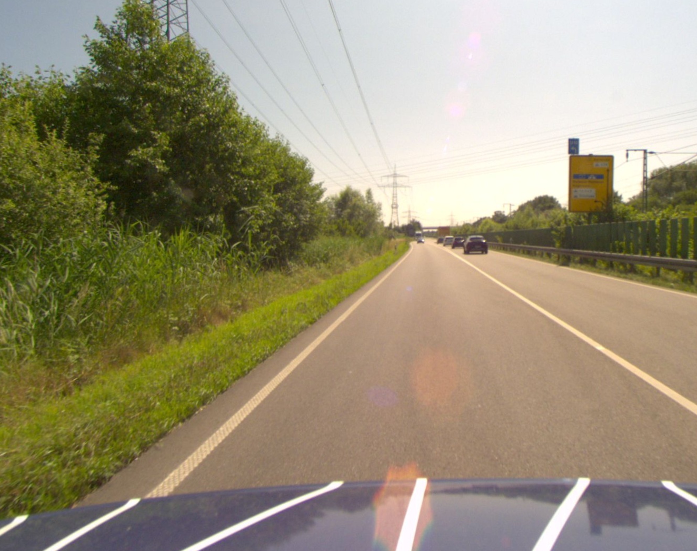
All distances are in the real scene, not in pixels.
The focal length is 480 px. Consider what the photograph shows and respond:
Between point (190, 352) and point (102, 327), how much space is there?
138 centimetres

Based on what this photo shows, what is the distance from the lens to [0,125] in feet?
26.5

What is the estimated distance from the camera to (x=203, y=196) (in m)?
14.7

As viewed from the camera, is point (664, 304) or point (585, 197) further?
point (585, 197)

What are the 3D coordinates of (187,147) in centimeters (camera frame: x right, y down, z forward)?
(-452, -374, 1457)

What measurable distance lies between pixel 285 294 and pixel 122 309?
7.35m

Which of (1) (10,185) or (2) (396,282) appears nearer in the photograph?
(1) (10,185)

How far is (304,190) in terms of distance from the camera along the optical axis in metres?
24.2

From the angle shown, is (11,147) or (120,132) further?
(120,132)

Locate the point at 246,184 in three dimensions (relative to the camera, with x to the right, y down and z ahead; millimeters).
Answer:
(-3079, -2938, 15782)

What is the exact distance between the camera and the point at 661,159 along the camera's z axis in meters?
33.3

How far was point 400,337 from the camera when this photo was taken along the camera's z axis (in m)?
7.98

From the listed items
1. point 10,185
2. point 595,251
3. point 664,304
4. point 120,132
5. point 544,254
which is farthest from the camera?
point 544,254

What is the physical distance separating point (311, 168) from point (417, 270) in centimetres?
873

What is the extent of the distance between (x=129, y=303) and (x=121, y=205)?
23.8ft

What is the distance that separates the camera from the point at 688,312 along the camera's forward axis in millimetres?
8727

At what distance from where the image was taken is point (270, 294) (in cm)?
1394

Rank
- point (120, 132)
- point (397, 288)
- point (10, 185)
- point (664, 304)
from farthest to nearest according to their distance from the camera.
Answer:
point (397, 288) → point (120, 132) → point (664, 304) → point (10, 185)

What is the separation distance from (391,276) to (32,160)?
1330 centimetres

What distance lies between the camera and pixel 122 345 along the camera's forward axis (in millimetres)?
8015

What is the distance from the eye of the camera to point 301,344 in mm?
7952

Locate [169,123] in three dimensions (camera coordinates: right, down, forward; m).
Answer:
(-5.40, -4.79, 15.73)

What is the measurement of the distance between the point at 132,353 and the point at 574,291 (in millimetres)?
10803
